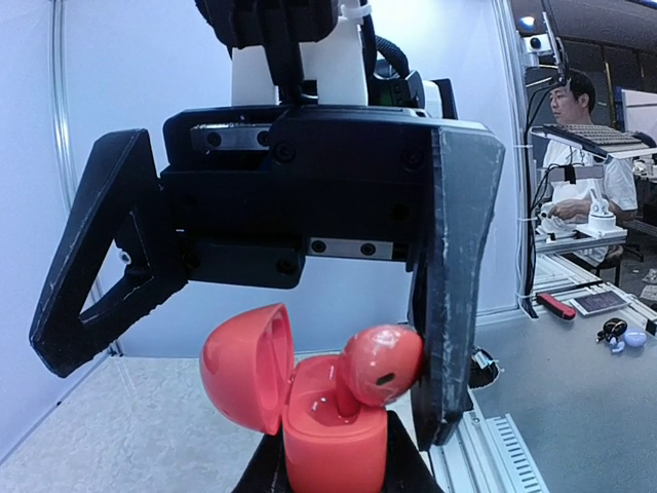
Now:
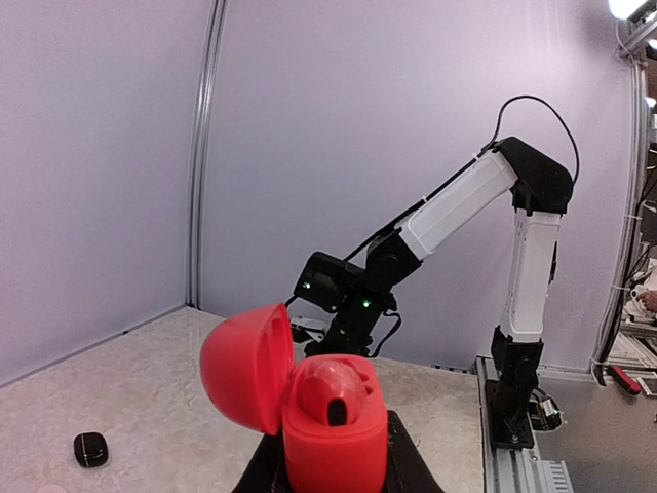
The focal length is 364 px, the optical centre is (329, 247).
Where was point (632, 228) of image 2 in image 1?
[525, 157]
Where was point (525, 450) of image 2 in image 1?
[465, 413]
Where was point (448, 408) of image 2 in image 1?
hidden
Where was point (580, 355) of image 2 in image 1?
[504, 293]
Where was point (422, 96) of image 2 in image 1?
hidden
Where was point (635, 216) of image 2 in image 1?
[525, 145]
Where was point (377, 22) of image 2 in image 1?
hidden
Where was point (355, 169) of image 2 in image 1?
hidden
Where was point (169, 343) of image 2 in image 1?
[100, 402]
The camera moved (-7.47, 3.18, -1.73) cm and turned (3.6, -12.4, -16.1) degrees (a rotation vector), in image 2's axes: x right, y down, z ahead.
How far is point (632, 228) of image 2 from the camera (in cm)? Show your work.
Same point in image 1: (525, 157)
Lens distortion: too large to triangulate
Estimated depth ~ 57.3 cm
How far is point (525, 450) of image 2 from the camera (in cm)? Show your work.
Same point in image 1: (465, 413)
Lens distortion: too large to triangulate
Estimated depth ~ 42.0 cm
